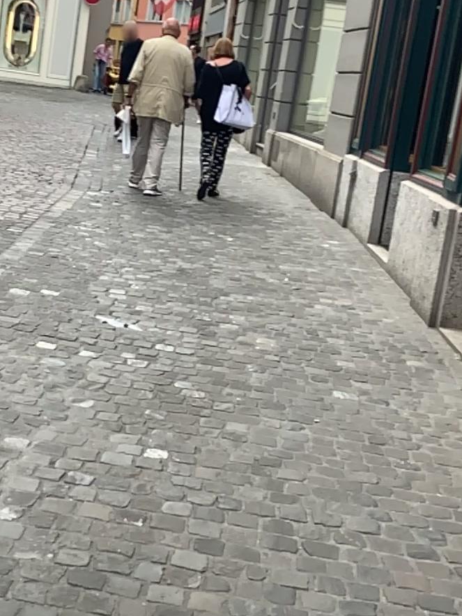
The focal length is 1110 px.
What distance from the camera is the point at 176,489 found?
3518 mm

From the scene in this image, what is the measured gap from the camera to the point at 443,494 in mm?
3763

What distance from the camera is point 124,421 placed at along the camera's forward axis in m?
4.05

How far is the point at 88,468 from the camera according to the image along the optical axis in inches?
141

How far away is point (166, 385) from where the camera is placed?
453 centimetres

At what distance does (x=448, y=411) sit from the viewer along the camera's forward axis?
15.4 ft

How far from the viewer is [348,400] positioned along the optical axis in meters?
4.65
